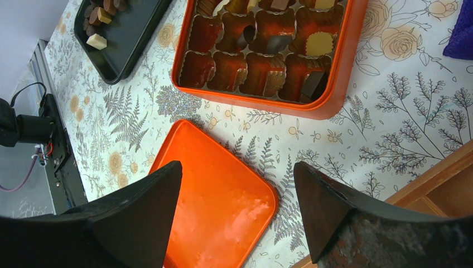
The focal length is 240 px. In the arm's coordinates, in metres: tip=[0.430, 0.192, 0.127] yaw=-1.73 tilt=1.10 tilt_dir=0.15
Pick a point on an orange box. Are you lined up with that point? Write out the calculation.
Orange box: pixel (319, 110)
Where the gripper would land if lowered vertically: (299, 167)
Offset right in the picture ≈ 0.033 m
Offset up in the picture ≈ 0.047 m
Picture right, in the arm's axes = (cos(yaw), sin(yaw)) = (cos(-1.73), sin(-1.73)) = (-0.159, -0.987)
Picture up, in the arm's axes = (-sin(yaw), cos(yaw)) = (0.987, -0.159)
Move = offset right × picture right + offset up × picture up = 0.033 × (-0.159, -0.987) + 0.047 × (0.987, -0.159) = (0.041, -0.040) m
Goal = tip + move = (0.430, 0.192) + (0.041, -0.040) = (0.471, 0.152) m
Length of the move = √(0.041² + (-0.040)²) = 0.057 m
Lined up (within 0.02 m)? 0.057 ≥ 0.02, so no
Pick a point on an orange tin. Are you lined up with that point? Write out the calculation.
Orange tin: pixel (225, 72)
Where the gripper would land if lowered vertically: (299, 167)
Offset right in the picture ≈ -0.074 m
Offset up in the picture ≈ 0.111 m
Picture right, in the arm's axes = (cos(yaw), sin(yaw)) = (cos(-1.73), sin(-1.73)) = (-0.159, -0.987)
Picture up, in the arm's axes = (-sin(yaw), cos(yaw)) = (0.987, -0.159)
Move = offset right × picture right + offset up × picture up = -0.074 × (-0.159, -0.987) + 0.111 × (0.987, -0.159) = (0.121, 0.055) m
Goal = tip + move = (0.430, 0.192) + (0.121, 0.055) = (0.551, 0.247) m
Length of the move = √(0.121² + 0.055²) = 0.133 m
Lined up (within 0.02 m)? 0.133 ≥ 0.02, so no
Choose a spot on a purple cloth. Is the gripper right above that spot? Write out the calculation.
Purple cloth: pixel (458, 48)
Where the gripper would land if lowered vertically: (299, 167)
Offset right in the picture ≈ 0.131 m
Offset up in the picture ≈ 0.085 m
Picture right, in the arm's axes = (cos(yaw), sin(yaw)) = (cos(-1.73), sin(-1.73)) = (-0.159, -0.987)
Picture up, in the arm's axes = (-sin(yaw), cos(yaw)) = (0.987, -0.159)
Move = offset right × picture right + offset up × picture up = 0.131 × (-0.159, -0.987) + 0.085 × (0.987, -0.159) = (0.063, -0.143) m
Goal = tip + move = (0.430, 0.192) + (0.063, -0.143) = (0.493, 0.049) m
Length of the move = √(0.063² + (-0.143)²) = 0.156 m
Lined up (within 0.02 m)? 0.156 ≥ 0.02, so no
